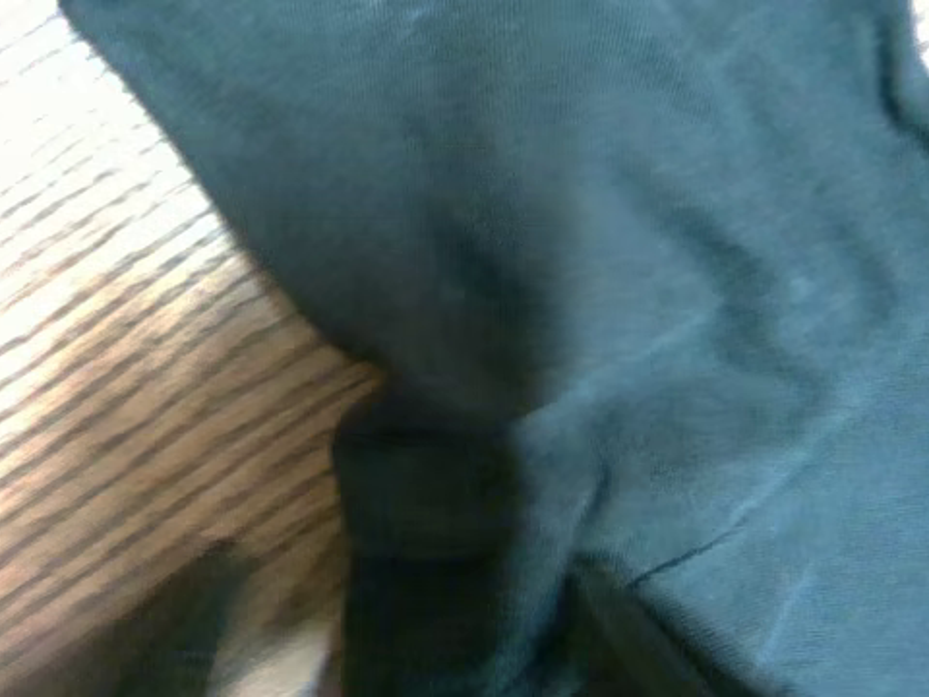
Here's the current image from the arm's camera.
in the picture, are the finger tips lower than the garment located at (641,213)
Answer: Yes.
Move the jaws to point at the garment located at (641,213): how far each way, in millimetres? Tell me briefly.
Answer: About 38 millimetres right and 48 millimetres up.
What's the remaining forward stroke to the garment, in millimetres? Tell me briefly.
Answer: 26 millimetres or so.
